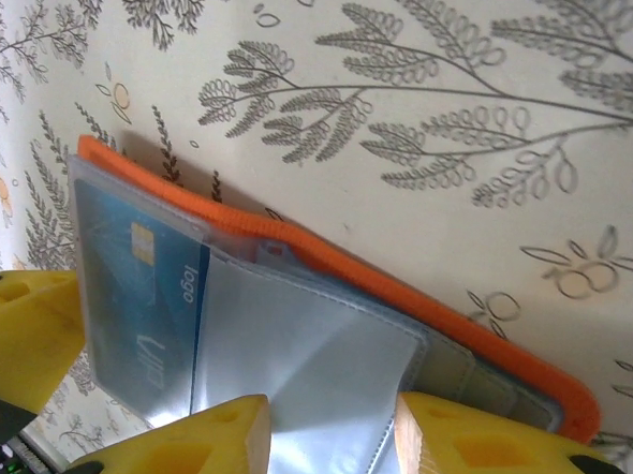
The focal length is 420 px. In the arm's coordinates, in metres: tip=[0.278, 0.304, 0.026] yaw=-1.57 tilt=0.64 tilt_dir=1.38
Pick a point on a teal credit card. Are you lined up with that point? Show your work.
Teal credit card: pixel (143, 269)
Spot straight below the gripper: (342, 404)
Offset right in the picture ≈ -0.060 m
Offset up in the picture ≈ 0.023 m
Picture right, in the arm's axes = (cos(yaw), sin(yaw)) = (cos(-1.57), sin(-1.57)) = (0.001, -1.000)
Picture up, in the arm's axes = (-sin(yaw), cos(yaw)) = (1.000, 0.001)
Move = offset right * picture right + offset up * picture up = -0.060 * (0.001, -1.000) + 0.023 * (1.000, 0.001) = (0.023, 0.060) m
Goal = tip + move = (0.278, 0.304) + (0.023, 0.060) = (0.301, 0.364) m
Length of the move = sqrt(0.023^2 + 0.060^2) = 0.064 m
Lined up (within 0.02 m)? 0.064 >= 0.02, so no
